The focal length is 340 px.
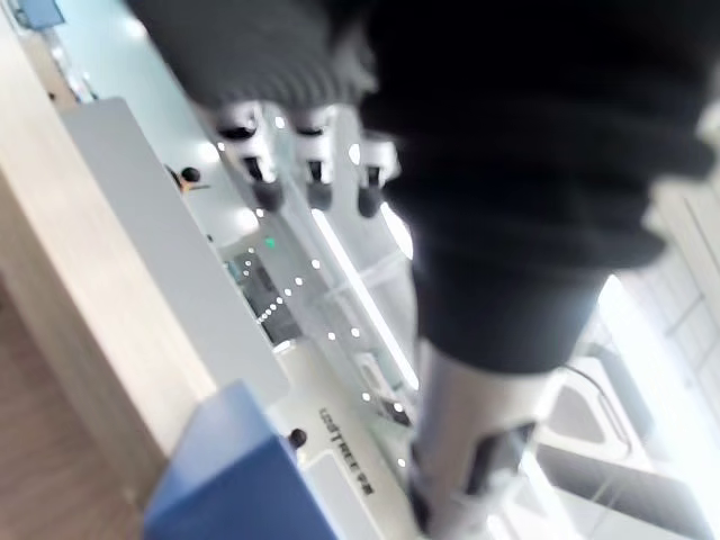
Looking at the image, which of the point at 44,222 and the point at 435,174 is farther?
the point at 44,222

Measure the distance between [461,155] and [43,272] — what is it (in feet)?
0.518

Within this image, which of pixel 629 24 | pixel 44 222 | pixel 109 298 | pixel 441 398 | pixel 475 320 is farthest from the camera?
pixel 109 298

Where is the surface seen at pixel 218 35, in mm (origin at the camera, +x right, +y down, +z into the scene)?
(-28, -45, 64)

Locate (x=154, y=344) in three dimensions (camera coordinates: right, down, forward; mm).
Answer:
(-131, 41, 207)

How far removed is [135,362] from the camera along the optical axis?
0.157 meters

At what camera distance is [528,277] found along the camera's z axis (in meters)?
0.051

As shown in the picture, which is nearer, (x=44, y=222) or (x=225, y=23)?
(x=225, y=23)

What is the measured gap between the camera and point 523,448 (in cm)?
8.7

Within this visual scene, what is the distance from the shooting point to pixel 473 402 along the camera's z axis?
8.1 centimetres

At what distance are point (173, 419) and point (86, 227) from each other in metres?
0.143

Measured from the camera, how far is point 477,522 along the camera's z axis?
0.321ft

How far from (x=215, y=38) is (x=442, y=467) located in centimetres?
11.3

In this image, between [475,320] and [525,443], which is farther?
[525,443]

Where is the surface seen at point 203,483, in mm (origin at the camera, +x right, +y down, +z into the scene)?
(-45, 56, 93)

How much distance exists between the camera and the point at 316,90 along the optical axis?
0.266 feet

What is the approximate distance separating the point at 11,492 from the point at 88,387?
0.033 meters

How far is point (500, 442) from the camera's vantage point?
8.4 cm

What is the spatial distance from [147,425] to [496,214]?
14.4 cm

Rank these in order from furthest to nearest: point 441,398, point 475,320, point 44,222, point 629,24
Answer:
point 44,222 → point 441,398 → point 475,320 → point 629,24

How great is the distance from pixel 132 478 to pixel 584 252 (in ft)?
0.457

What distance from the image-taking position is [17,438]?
0.320 ft

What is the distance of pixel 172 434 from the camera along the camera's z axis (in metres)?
0.145
